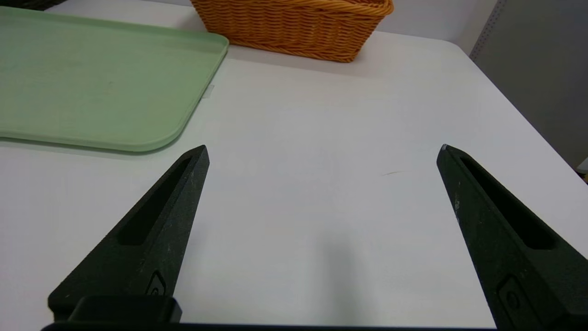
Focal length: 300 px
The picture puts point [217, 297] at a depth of seven inches.
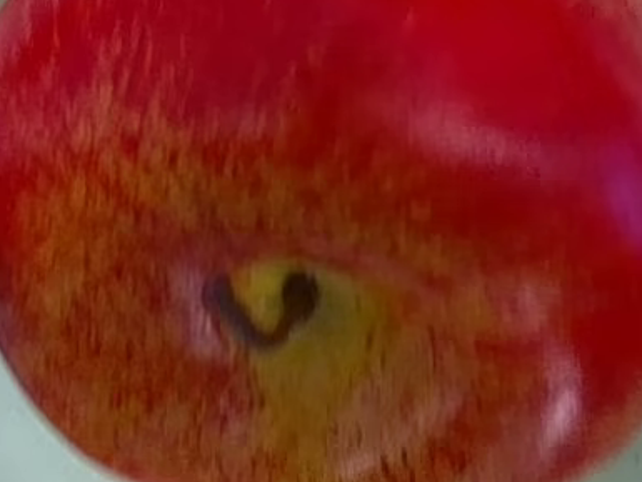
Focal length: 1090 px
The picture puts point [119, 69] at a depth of three inches.
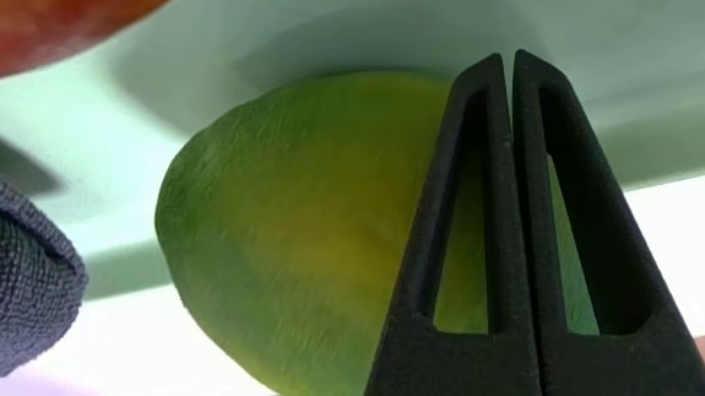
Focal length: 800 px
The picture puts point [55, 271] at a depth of seven inches.
